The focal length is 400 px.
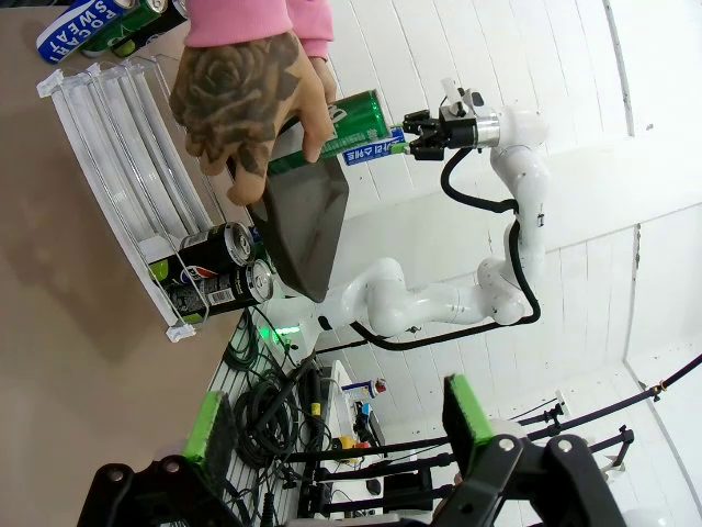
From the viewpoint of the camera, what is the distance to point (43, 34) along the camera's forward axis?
12.15 inches

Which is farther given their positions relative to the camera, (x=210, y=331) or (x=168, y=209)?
(x=210, y=331)

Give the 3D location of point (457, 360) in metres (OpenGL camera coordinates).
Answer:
(0.723, -0.621, -2.500)

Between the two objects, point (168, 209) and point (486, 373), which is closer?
point (168, 209)

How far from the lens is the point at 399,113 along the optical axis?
1.852 metres

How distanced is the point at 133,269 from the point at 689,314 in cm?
339.3

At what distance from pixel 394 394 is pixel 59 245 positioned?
2.597 meters

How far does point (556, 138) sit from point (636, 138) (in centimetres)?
52.2

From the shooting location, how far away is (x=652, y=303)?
7.194 ft

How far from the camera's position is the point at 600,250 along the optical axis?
2.061 meters

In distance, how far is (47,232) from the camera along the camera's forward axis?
0.329 metres

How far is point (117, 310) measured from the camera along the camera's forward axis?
41.2cm

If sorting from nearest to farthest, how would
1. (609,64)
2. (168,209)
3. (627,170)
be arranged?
(168,209) < (609,64) < (627,170)

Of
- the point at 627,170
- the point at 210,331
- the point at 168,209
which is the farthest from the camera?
the point at 627,170

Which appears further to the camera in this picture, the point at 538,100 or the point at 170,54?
the point at 538,100

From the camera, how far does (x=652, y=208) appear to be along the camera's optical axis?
72.25 inches

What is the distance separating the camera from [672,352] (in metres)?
2.318

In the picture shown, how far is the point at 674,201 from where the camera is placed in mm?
1799

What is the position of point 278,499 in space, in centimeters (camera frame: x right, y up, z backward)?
(-17.2, -57.0, -84.8)

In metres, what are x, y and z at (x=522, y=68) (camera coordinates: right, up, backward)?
(0.873, 0.990, -1.682)

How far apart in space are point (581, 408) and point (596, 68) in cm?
220.2

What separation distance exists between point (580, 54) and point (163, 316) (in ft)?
7.127

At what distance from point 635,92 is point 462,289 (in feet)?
5.650
